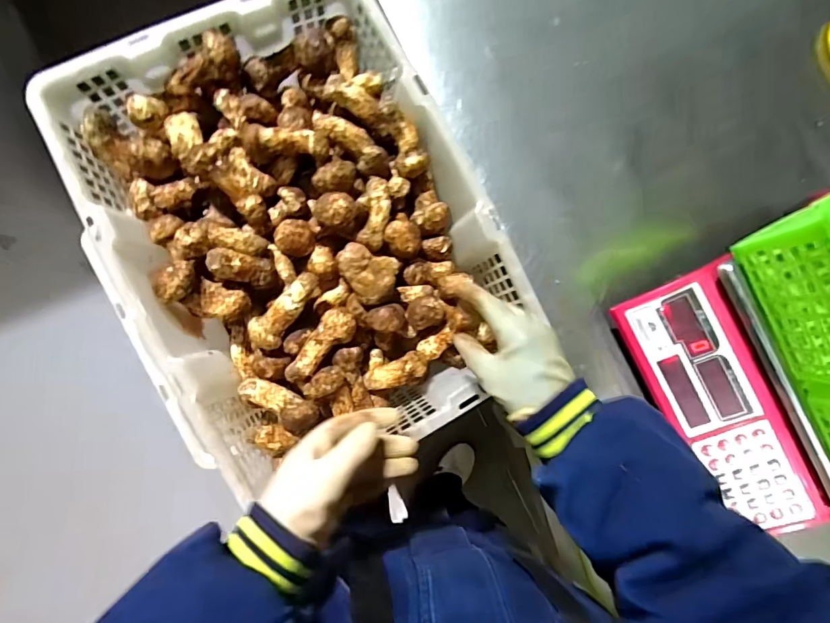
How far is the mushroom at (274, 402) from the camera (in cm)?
47.7
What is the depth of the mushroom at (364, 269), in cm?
48.4
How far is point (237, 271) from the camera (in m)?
0.46
